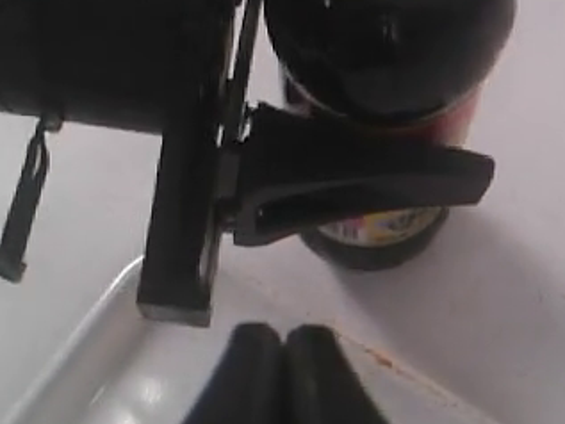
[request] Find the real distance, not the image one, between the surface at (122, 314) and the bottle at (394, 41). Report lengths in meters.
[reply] 0.191m
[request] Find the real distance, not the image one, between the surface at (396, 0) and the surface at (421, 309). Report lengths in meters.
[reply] 0.179m
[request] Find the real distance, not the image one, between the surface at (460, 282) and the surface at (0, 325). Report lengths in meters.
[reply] 0.191m
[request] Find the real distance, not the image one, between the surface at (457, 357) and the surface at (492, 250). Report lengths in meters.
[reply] 0.048m
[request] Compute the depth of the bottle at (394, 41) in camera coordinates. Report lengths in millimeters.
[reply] 207mm
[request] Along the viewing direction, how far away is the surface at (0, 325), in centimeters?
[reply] 37.2cm
